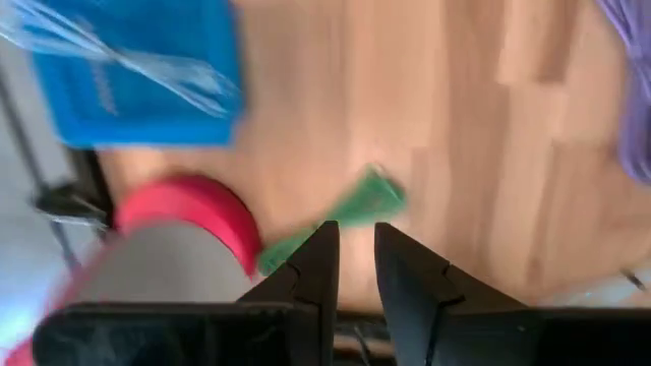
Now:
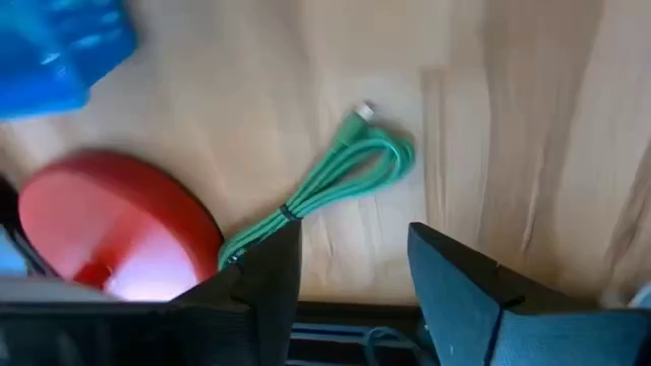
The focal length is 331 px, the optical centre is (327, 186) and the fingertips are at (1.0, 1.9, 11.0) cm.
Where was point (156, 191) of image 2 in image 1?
[230, 205]
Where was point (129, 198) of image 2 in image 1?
[212, 208]
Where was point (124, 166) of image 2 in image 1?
[211, 185]
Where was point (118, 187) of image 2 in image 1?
[207, 199]
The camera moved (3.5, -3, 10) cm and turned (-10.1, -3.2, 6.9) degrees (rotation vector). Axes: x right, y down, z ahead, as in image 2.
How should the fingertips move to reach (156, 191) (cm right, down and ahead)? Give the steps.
In image 1: (230, 205)
Lens distortion: small
With the camera's turn undone = (230, 205) rotated by (10.1, 3.2, -6.9) degrees = (249, 157)
Shift in x = 249 − 156 = 93 px
Pixels from centre = 249 − 327 = -78 px
Depth = (focal length × move right − pixels from centre × move ahead) / shift = (331 × 3.5 − (-78) × 10) / 93 = (1158.5 − (-780)) / 93 = 1938.5 / 93 = 20.8 cm
Right of the camera = (x − centre x) × depth / focal length = (156 − 327) × 20.8 / 331 = -10.7 cm
Down from the camera = (y − centre y) × depth / focal length = (191 − 186) × 20.8 / 331 = 0.3 cm
Offset = (right, down, depth) − fingertips = (-10.7, 0.3, 20.8) − (1.0, 1.9, 11.0) = (-11.7, -1.6, 9.8) cm
Would the fingertips close on that exact spot? no
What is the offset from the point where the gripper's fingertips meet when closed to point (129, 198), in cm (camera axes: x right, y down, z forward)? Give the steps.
In image 1: (212, 208)
Lens distortion: small
With the camera's turn undone = (212, 208) rotated by (10.1, 3.2, -6.9) degrees = (232, 162)
Shift in x = 232 − 129 = 103 px
Pixels from centre = 232 − 327 = -95 px
Depth = (focal length × move right − pixels from centre × move ahead) / shift = (331 × 3.5 − (-95) × 10) / 103 = (1158.5 − (-950)) / 103 = 2108.5 / 103 = 20.5 cm
Right of the camera = (x − centre x) × depth / focal length = (129 − 327) × 20.5 / 331 = -12.3 cm
Down from the camera = (y − centre y) × depth / focal length = (198 − 186) × 20.5 / 331 = 0.7 cm
Offset = (right, down, depth) − fingertips = (-12.3, 0.7, 20.5) − (1.0, 1.9, 11.0) = (-13.3, -1.2, 9.5) cm
Would the fingertips close on that exact spot? no
